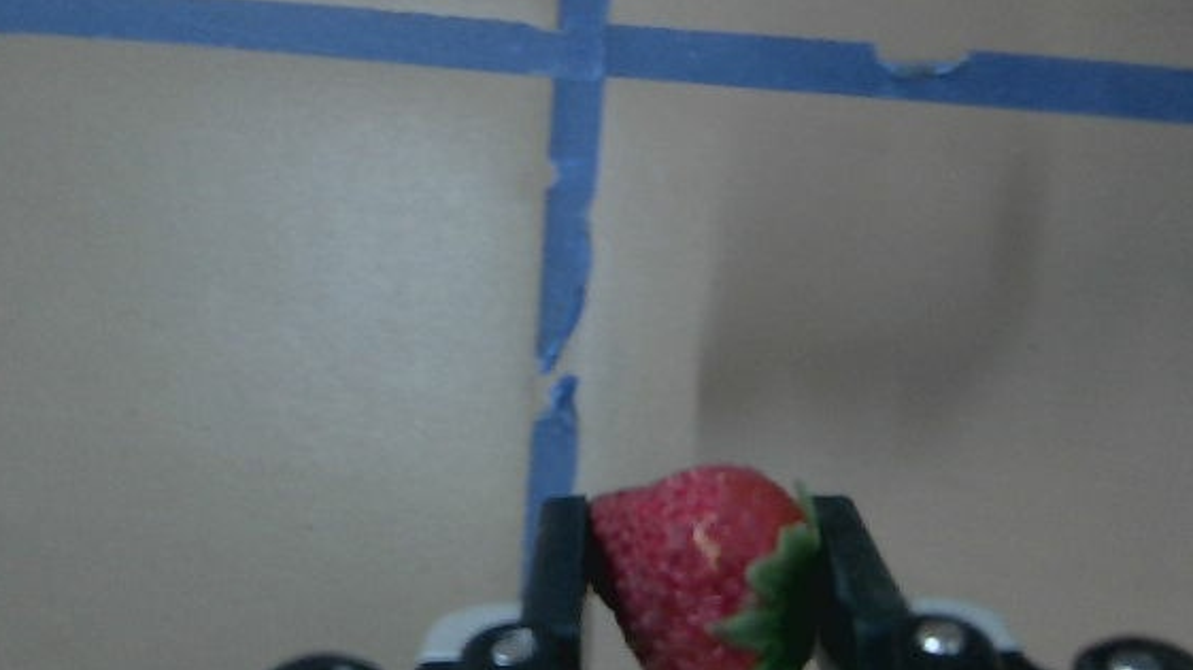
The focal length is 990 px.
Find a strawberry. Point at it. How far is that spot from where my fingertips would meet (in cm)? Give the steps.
Where the fingertips would meet: pixel (696, 558), depth ~ 16.0 cm
Strawberry: pixel (707, 551), depth ~ 12.7 cm
Forward = object depth - fingertip depth = 12.7 - 16.0 = -3.3 cm
Right of the fingertips ~ -0.1 cm
Down from the fingertips ~ -1.3 cm
Total distance = sqrt(forward**2 + right**2 + down**2) = sqrt((-3.3)**2 + (-0.1)**2 + (-1.3)**2) = 3.5 cm
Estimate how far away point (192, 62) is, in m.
0.19
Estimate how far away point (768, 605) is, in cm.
12.6
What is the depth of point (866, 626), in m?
0.12
